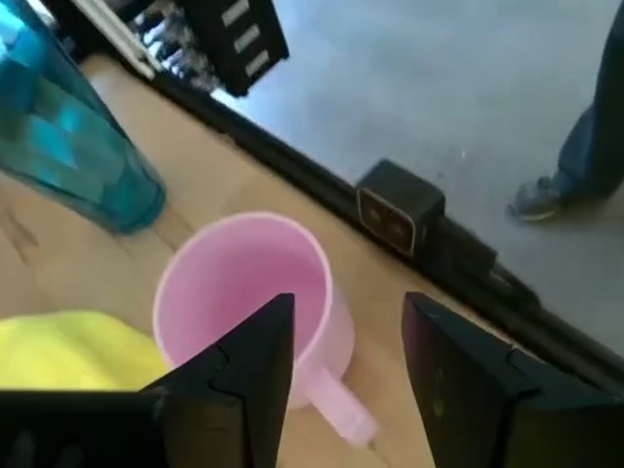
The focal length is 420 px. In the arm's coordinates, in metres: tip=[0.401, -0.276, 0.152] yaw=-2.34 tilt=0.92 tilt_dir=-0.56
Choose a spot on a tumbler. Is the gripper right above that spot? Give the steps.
Tumbler: at (17, 111)
Spot straight below the gripper: (403, 409)
Offset right in the picture ≈ -0.187 m
Offset up in the picture ≈ 0.143 m
Picture right, in the arm's axes = (cos(yaw), sin(yaw)) = (cos(-2.34), sin(-2.34)) = (-0.696, -0.718)
Picture up, in the arm's axes = (-sin(yaw), cos(yaw)) = (0.718, -0.696)
Move = offset right * picture right + offset up * picture up = -0.187 * (-0.696, -0.718) + 0.143 * (0.718, -0.696) = (0.233, 0.035) m
Target = tip + move = (0.401, -0.276) + (0.233, 0.035) = (0.634, -0.241) m
Length of the move = sqrt(0.233^2 + 0.035^2) = 0.236 m
Lined up (within 0.02 m)? 0.236 >= 0.02, so no
